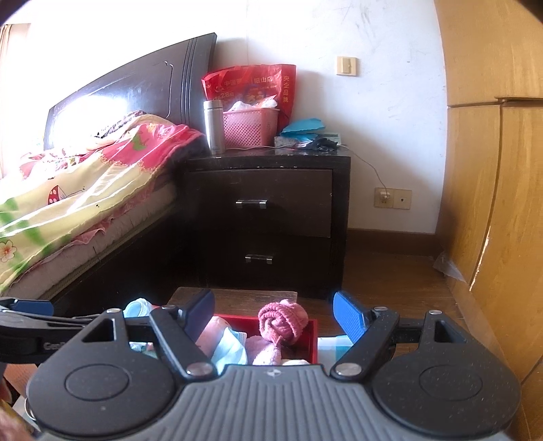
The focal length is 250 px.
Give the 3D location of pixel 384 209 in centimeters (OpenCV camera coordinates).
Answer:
(47.8, -11.5, 102.4)

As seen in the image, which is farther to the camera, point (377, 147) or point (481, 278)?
point (377, 147)

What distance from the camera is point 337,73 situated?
2.754 feet

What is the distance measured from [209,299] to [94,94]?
1609 mm

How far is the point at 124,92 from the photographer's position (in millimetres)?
966

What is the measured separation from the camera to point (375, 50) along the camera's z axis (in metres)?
0.76

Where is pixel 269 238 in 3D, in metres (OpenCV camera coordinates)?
(-0.011, 0.010, 0.763)

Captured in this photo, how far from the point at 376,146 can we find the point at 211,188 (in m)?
0.67

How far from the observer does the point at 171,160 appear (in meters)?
0.71

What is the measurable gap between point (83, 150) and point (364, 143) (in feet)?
3.94

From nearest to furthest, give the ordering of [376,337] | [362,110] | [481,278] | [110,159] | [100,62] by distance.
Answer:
[376,337] < [481,278] < [110,159] < [362,110] < [100,62]

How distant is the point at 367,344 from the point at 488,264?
2.455 ft

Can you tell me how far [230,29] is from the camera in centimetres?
83.6

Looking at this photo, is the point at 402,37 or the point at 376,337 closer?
the point at 376,337

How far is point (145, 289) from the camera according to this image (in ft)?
2.15

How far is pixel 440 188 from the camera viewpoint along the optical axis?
35.84 inches

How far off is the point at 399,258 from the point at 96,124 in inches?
67.33

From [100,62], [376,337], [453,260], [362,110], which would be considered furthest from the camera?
[100,62]

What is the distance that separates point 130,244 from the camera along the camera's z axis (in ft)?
1.97

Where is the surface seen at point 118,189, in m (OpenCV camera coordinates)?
(-0.395, -0.116, 0.549)

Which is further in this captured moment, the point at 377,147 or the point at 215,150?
the point at 377,147

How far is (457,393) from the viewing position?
0.126ft

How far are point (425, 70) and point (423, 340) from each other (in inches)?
44.09
